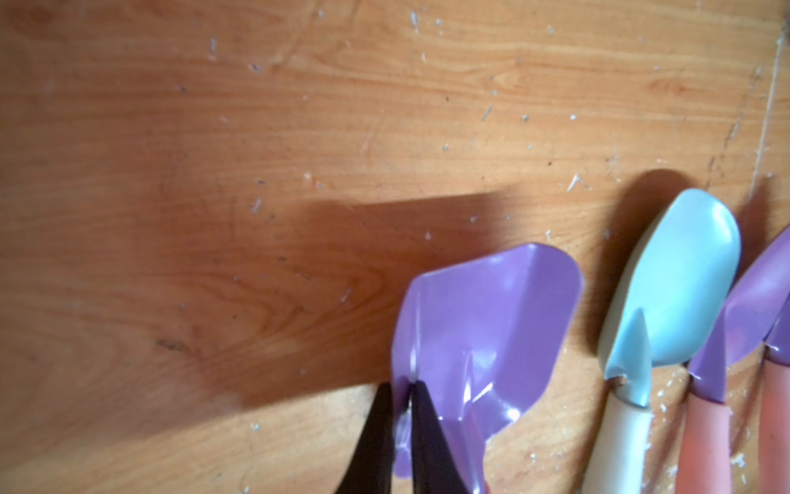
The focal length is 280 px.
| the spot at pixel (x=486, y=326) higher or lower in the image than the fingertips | higher |
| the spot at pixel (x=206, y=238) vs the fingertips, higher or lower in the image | higher |
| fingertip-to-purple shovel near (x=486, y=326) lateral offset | 0.03m right |
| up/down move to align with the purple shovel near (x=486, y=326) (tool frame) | 0.01m up |
